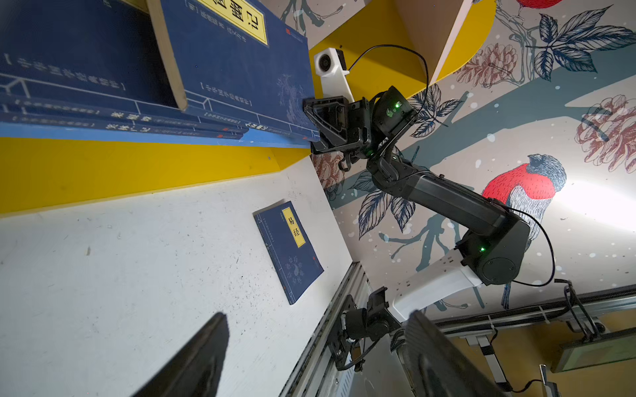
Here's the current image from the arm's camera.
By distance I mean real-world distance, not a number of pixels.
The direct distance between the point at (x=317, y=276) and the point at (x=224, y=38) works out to 477 mm.
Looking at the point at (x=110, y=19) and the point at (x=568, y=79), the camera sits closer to the point at (x=110, y=19).
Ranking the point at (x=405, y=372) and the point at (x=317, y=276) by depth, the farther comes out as the point at (x=405, y=372).
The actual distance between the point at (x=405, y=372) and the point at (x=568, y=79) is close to 1005 mm.
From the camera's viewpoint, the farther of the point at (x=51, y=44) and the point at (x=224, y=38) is the point at (x=224, y=38).
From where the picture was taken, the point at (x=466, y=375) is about 62 mm away.
